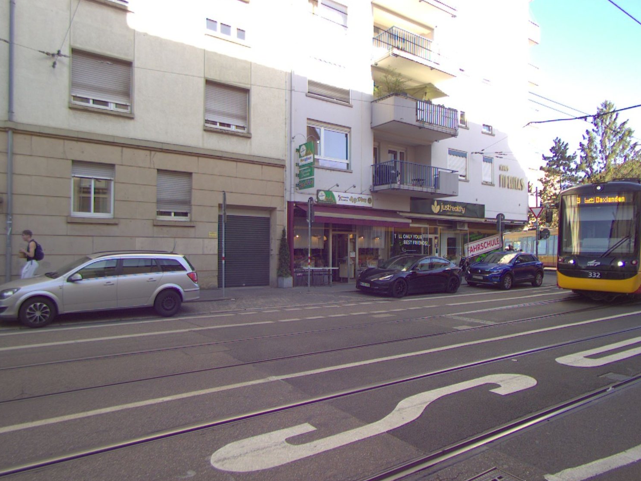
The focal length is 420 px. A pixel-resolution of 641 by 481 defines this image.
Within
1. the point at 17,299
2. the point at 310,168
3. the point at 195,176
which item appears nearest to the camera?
the point at 17,299

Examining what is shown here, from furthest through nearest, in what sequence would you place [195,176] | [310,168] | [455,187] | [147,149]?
[455,187] > [310,168] > [195,176] > [147,149]

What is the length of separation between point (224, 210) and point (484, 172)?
52.4 feet

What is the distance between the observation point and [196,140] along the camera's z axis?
47.7 feet

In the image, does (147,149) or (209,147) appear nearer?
(147,149)

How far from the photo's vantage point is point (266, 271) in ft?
54.2

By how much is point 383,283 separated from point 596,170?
5406cm

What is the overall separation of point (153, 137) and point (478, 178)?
17655mm

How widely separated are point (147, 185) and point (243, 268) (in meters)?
4.56

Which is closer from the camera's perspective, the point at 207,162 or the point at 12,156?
the point at 12,156

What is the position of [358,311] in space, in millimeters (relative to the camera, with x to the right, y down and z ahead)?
(884, 1601, 10006)

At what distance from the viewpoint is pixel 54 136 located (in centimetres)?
1201

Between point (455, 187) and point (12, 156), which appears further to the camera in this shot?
point (455, 187)

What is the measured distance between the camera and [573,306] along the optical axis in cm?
1104

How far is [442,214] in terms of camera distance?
2229cm

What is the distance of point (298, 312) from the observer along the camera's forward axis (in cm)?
996

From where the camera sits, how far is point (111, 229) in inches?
508

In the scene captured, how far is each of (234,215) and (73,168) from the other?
5.48m

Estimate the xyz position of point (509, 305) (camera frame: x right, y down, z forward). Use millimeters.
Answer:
(4797, 1605, 10997)

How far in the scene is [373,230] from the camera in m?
20.5

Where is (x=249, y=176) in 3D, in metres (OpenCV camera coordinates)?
(-2.66, -2.29, 15.73)

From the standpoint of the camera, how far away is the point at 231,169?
15251 millimetres

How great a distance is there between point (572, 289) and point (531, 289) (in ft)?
4.30
